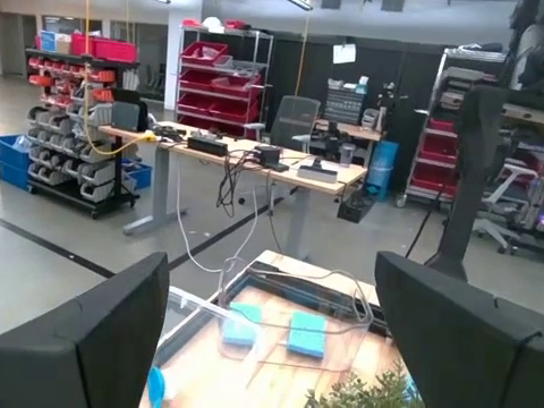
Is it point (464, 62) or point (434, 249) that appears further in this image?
point (464, 62)

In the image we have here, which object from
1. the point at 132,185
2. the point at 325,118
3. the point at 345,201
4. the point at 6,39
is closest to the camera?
the point at 345,201

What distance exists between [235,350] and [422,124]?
4.170 metres

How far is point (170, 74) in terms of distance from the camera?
5.400 m

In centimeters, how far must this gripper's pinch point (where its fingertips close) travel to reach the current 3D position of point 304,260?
274.8

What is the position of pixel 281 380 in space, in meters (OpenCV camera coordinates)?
(0.014, 0.279, 0.580)

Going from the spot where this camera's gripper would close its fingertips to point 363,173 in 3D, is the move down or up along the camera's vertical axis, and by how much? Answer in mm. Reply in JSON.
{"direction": "up", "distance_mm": 206}

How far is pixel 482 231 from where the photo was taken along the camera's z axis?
3897 mm

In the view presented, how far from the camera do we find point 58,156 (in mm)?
2911

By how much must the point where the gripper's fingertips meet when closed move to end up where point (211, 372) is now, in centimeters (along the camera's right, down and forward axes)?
(-9.7, 24.6, 45.9)

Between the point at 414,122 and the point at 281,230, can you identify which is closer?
the point at 281,230

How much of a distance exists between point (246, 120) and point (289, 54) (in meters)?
1.036

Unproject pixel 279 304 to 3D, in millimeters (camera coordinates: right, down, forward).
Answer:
(14, 211, 772)

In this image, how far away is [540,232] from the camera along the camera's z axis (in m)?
3.670

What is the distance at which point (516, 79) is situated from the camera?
1.206 ft

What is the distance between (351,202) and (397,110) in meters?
2.609

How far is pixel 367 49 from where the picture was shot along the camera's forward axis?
4576 mm

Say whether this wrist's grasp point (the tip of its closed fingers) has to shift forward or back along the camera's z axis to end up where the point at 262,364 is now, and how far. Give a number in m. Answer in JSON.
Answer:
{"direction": "forward", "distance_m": 0.494}

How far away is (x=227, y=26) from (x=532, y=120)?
529.5 cm

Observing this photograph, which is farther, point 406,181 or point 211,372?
point 406,181

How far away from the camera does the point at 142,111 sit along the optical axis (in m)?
2.517

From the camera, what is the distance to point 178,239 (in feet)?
9.172

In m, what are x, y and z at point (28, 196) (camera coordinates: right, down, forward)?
(-2.137, -0.065, 3.043)

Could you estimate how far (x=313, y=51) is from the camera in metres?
4.810

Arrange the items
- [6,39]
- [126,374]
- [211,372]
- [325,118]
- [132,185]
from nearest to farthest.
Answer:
[126,374] < [211,372] < [132,185] < [325,118] < [6,39]

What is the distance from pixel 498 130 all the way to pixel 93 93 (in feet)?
9.218

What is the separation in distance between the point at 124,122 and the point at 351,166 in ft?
5.300
